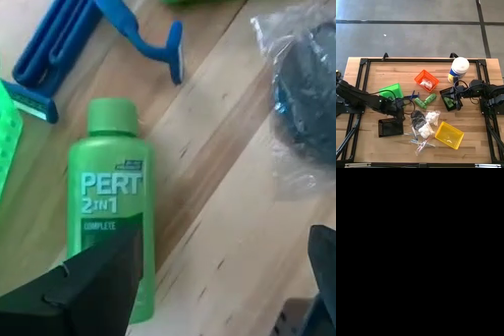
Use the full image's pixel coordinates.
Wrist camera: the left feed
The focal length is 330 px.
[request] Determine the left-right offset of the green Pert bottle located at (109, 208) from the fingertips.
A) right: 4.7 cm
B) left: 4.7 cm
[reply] B) left: 4.7 cm
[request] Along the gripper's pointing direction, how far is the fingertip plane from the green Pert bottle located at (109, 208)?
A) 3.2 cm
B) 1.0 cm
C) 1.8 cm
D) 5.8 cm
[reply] A) 3.2 cm
